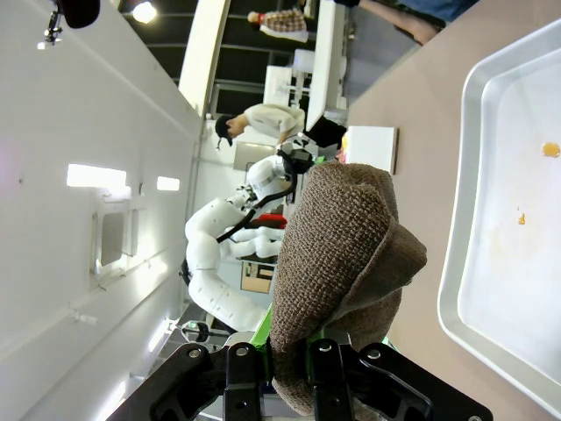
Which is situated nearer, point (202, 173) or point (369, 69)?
point (369, 69)

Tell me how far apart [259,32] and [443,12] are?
623.6cm

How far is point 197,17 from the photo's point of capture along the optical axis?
538.6 cm

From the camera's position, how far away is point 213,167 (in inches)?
236.42

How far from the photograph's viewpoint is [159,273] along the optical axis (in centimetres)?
453.2

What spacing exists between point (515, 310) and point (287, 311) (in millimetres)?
302

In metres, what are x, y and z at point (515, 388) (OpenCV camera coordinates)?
(0.247, 0.180, 0.233)

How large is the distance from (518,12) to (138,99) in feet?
11.428

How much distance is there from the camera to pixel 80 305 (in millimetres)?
2290

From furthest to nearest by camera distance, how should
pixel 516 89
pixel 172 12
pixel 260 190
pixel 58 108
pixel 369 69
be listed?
pixel 172 12
pixel 369 69
pixel 58 108
pixel 260 190
pixel 516 89

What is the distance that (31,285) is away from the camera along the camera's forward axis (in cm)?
163.8

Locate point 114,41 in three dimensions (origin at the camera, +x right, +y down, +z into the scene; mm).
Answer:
(-1457, -1537, 2248)

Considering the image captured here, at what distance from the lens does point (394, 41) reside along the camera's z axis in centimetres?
253.9

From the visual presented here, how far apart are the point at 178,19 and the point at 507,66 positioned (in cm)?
672.7

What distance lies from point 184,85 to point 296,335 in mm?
6246

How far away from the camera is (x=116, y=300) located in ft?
9.971

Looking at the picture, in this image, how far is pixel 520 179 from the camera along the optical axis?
0.938 ft

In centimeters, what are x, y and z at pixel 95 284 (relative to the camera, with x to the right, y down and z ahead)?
(-171.6, 62.8, 260.0)

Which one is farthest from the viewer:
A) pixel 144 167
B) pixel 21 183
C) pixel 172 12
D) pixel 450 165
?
pixel 172 12

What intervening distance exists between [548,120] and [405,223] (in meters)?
0.371

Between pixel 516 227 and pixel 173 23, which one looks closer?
pixel 516 227

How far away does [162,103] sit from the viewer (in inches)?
149.37

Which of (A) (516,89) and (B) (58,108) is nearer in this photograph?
(A) (516,89)
